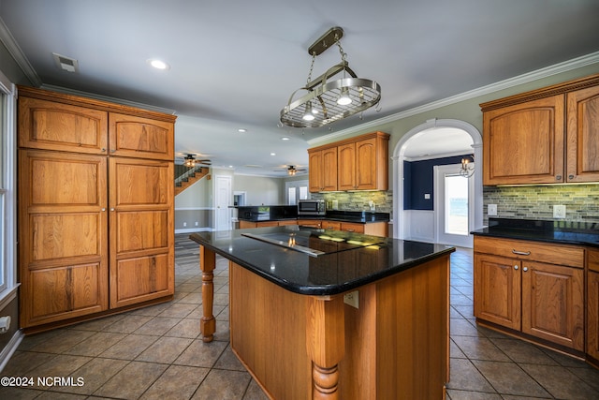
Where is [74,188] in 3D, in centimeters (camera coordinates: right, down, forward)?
(-212, -11, 234)

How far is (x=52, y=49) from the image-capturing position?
6.68 feet

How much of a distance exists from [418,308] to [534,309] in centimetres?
147

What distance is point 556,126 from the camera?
2.08m

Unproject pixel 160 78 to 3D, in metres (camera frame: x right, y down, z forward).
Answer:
(-1.41, -1.23, 2.52)

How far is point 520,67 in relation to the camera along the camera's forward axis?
2355 mm

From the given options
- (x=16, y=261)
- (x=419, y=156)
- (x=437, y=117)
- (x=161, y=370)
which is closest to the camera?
(x=161, y=370)

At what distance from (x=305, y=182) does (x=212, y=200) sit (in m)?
4.21

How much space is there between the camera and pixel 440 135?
4.71 meters

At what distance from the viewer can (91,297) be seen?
2.40 m

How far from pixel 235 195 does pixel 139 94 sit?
316 inches

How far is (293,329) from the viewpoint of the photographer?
1.29m

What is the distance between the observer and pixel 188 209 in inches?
354

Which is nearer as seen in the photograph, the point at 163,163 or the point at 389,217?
the point at 163,163

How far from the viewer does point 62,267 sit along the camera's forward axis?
2277 millimetres

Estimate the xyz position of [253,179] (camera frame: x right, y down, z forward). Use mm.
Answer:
(-2115, -940, 11359)

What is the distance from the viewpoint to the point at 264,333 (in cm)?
153

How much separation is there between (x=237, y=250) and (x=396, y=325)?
2.98 ft

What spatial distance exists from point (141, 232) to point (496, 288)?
3487mm

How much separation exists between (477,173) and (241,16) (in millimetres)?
2819

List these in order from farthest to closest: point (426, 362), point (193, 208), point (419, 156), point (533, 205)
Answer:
point (193, 208) > point (419, 156) > point (533, 205) > point (426, 362)

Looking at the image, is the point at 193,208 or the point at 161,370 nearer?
the point at 161,370

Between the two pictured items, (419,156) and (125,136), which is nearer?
(125,136)
